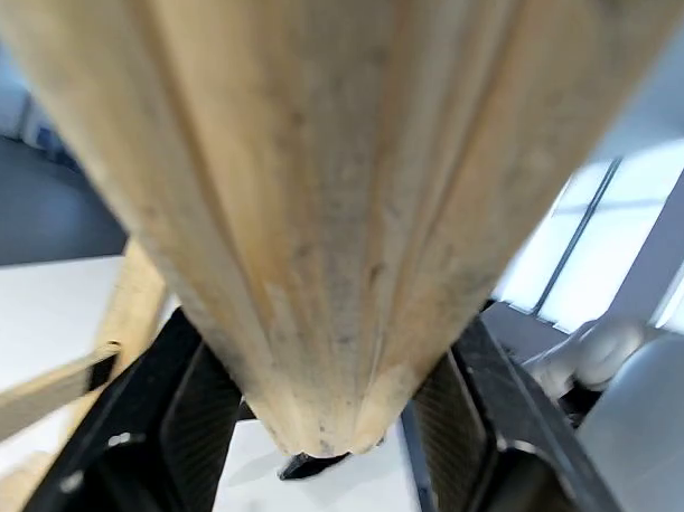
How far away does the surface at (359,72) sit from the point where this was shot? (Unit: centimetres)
about 3.3 cm
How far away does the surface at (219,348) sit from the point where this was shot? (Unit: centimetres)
about 6.2 cm
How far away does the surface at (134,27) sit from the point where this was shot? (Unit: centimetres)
about 3.1 cm
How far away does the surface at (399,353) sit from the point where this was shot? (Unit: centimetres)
about 6.0 cm
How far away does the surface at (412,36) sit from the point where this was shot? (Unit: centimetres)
about 3.1 cm
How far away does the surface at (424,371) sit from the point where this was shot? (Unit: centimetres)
about 6.6 cm
